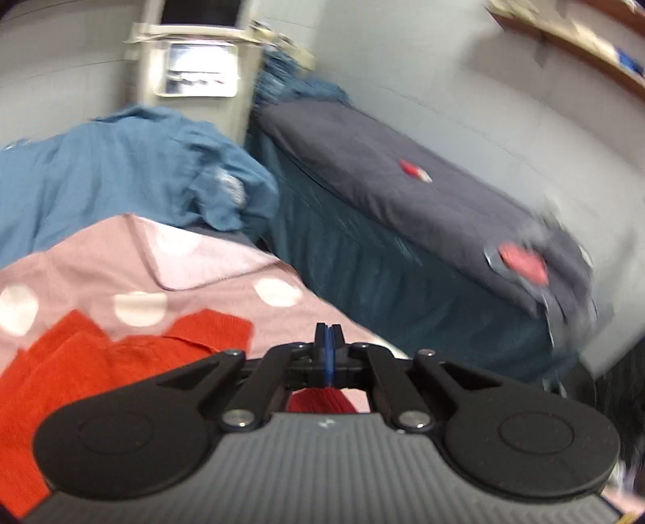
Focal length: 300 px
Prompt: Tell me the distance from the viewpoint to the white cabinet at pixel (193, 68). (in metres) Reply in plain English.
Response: It's about 0.661 metres away.

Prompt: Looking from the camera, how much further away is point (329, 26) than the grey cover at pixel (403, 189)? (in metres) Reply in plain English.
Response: 0.722 metres more distance.

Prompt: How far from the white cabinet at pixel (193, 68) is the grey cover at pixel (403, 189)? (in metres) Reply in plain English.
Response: Approximately 0.721 metres.

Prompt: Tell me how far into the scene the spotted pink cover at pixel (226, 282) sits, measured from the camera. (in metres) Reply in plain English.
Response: Maybe 0.423 metres.

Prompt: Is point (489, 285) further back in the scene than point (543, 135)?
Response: no

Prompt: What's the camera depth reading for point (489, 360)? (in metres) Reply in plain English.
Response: Point (489, 360) sits about 0.704 metres away.

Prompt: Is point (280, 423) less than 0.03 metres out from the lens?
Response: no

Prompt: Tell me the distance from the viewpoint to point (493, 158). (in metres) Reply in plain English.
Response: It's about 1.169 metres away.

